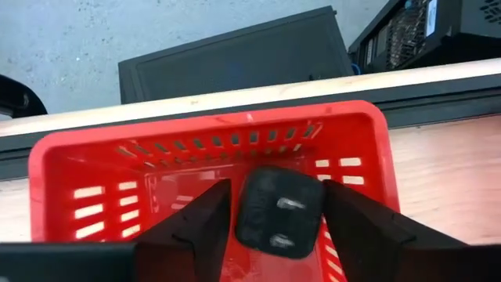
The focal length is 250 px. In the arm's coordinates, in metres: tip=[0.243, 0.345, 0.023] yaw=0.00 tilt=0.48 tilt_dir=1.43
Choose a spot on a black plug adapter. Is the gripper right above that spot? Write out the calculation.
Black plug adapter: pixel (279, 211)
Where the gripper would land: (275, 188)
Gap right in the image ≈ -0.002 m
Gap up in the image ≈ -0.007 m
Image right, in the arm's axes = (cos(yaw), sin(yaw)) = (cos(0.00), sin(0.00)) = (1.000, 0.000)
Image up, in the arm's axes = (-sin(yaw), cos(yaw)) = (0.000, 1.000)
Move = gap right * image right + gap up * image up = -0.002 * (1.000, 0.000) + (-0.007) * (0.000, 1.000) = (-0.002, -0.007) m
Goal = tip + move = (0.243, 0.345) + (-0.002, -0.007) = (0.241, 0.338) m
Distance to move = sqrt((-0.002)^2 + (-0.007)^2) = 0.007 m
Lined up (within 0.02 m)? 0.007 < 0.02, so yes
